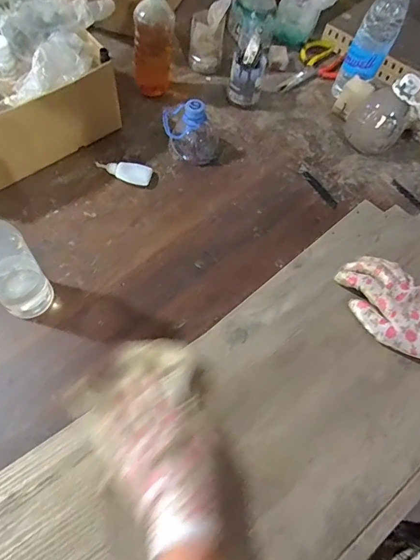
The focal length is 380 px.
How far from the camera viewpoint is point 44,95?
1.826 feet

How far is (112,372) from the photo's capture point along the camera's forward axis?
0.434m

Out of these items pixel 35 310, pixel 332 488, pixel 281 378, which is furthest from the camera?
pixel 35 310

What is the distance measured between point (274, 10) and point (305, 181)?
0.379 metres

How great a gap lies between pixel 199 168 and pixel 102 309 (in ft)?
1.006

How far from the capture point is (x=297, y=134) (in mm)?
715

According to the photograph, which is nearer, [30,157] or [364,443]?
[364,443]

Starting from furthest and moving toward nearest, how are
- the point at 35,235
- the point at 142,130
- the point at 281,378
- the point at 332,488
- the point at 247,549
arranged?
the point at 142,130 → the point at 35,235 → the point at 281,378 → the point at 332,488 → the point at 247,549

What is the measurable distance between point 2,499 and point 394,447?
421 mm

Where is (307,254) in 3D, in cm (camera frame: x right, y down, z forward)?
(14.3, -3.8, 57.2)

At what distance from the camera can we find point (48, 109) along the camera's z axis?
572 mm

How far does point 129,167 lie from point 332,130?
384 millimetres

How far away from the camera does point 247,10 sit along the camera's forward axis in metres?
0.768

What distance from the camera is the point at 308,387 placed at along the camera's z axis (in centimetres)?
45.1

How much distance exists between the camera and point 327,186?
664mm

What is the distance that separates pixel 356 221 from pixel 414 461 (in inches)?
13.40

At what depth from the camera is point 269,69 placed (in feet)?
2.609

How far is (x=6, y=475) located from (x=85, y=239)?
326 mm

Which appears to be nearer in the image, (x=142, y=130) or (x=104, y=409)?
(x=104, y=409)

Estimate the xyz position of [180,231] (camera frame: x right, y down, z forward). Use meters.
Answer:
(-0.046, -0.074, 0.586)

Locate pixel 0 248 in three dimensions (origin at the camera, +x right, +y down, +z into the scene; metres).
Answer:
(-0.227, -0.034, 0.401)

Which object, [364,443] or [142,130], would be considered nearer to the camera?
[364,443]

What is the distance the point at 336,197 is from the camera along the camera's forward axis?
0.652 meters
